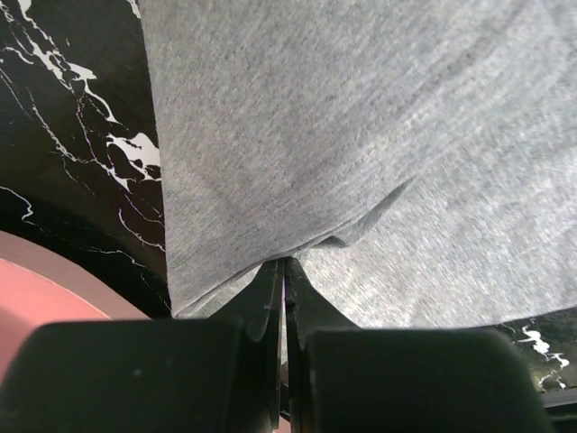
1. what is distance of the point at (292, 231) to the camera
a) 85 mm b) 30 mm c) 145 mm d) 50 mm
c
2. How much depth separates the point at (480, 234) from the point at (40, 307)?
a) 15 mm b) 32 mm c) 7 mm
b
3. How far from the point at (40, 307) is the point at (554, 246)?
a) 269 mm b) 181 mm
a
